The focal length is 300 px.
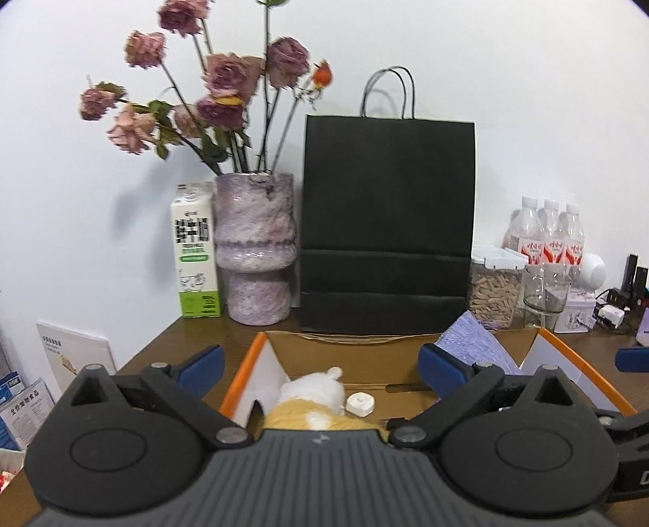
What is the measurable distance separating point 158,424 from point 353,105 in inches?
21.50

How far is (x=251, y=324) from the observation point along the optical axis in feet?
1.581

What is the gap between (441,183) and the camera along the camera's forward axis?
403 mm

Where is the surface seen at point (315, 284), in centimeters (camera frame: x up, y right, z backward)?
(-3.1, -1.3, -45.3)

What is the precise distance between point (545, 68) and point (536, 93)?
0.081m

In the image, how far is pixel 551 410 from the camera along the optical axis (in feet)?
0.177

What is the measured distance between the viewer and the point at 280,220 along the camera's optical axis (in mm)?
450

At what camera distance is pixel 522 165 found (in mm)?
482

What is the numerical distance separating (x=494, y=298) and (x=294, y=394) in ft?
1.199

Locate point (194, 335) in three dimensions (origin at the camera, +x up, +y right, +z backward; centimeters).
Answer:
(-11.3, -20.4, -43.9)

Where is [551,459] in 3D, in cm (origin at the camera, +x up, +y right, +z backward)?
(-3.9, 4.6, -3.9)

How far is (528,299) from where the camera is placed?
1.396 ft

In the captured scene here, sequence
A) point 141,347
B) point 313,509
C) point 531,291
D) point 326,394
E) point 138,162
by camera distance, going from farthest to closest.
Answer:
point 141,347
point 138,162
point 531,291
point 326,394
point 313,509

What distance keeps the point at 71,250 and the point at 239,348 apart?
629 mm

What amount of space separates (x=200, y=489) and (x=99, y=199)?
2.548ft

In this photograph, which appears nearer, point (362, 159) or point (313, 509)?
point (313, 509)

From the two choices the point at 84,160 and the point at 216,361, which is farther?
the point at 84,160

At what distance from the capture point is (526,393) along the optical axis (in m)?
0.068

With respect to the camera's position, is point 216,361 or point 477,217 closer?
point 216,361

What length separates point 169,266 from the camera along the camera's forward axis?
59.7 cm

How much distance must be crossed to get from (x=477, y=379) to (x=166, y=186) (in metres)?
0.636

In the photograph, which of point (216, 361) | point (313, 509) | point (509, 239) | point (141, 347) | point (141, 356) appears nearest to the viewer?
point (313, 509)

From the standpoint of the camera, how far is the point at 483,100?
0.460m
